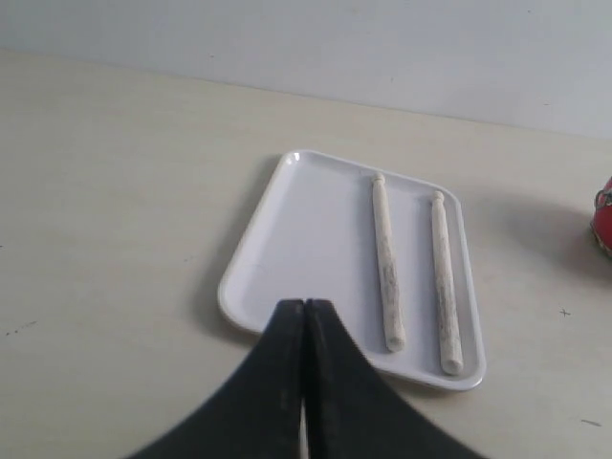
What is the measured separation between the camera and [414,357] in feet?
1.10

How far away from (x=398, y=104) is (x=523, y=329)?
39.3 centimetres

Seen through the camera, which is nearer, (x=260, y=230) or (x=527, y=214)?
(x=260, y=230)

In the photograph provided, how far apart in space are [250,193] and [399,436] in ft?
1.30

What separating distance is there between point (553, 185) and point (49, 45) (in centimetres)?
65.1

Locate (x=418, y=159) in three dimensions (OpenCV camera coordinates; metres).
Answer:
(0.140, -0.060, 0.579)

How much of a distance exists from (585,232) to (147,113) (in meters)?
0.50

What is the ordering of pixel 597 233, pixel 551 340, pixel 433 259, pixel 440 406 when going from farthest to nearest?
pixel 597 233
pixel 433 259
pixel 551 340
pixel 440 406

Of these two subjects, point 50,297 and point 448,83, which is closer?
point 50,297

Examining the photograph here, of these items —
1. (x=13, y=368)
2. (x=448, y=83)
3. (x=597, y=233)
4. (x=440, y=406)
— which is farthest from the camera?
(x=448, y=83)

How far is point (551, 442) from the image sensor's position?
30.2 cm

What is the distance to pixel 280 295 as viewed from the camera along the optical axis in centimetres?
35.4

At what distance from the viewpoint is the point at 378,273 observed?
398 mm

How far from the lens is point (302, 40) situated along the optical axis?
23.99 inches

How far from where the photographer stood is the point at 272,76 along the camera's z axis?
637 mm

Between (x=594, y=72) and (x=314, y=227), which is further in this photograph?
(x=594, y=72)

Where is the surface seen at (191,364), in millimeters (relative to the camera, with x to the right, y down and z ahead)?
(-70, 98, 296)

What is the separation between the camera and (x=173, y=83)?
24.05 inches

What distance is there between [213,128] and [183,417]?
34.4cm

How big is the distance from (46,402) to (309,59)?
49.8cm

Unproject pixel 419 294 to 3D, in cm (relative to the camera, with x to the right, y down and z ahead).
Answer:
(9.4, 7.0, 38.6)

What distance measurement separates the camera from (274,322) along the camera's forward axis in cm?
10.0

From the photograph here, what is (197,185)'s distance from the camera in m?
0.45
